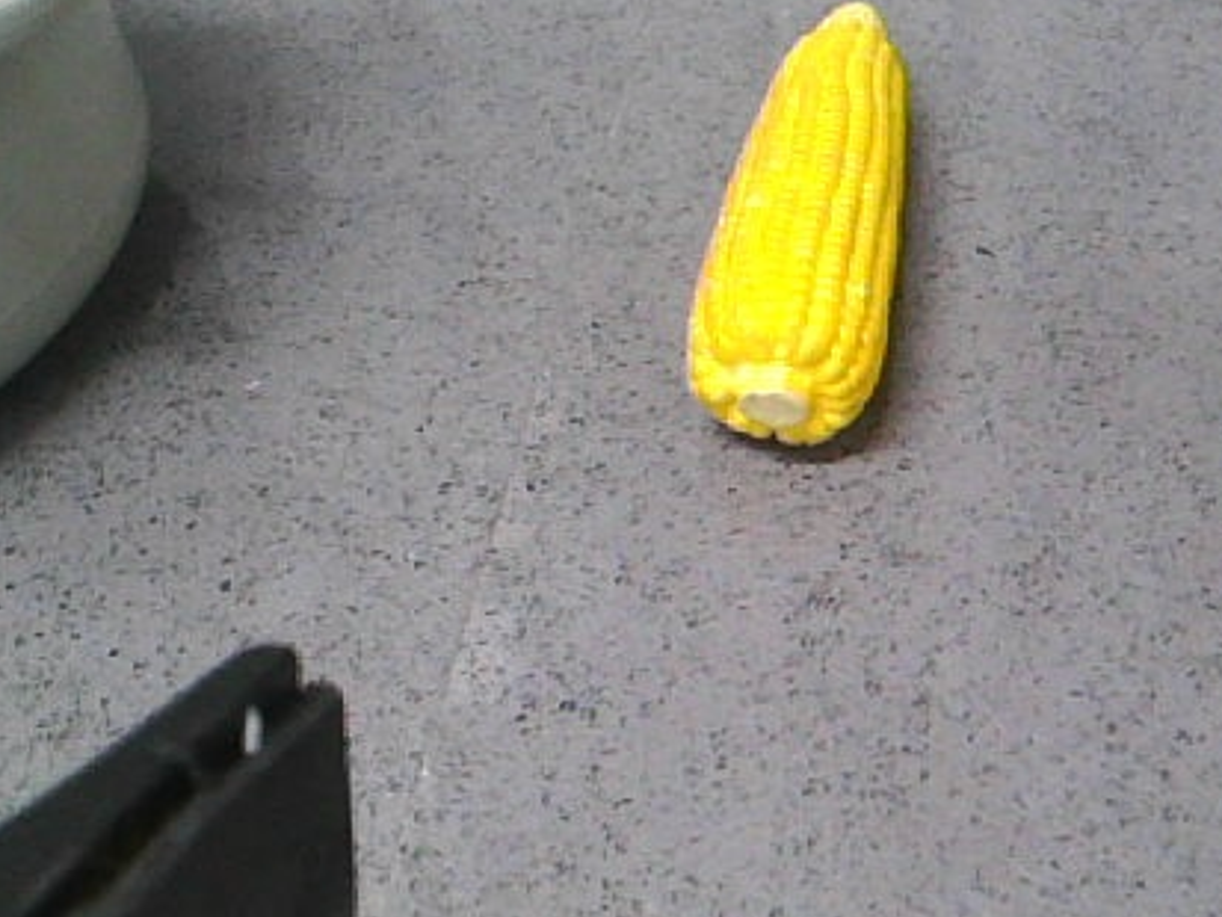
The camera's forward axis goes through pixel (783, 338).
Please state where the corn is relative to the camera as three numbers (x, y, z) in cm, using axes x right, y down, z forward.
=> 0.1, -0.6, 35.9
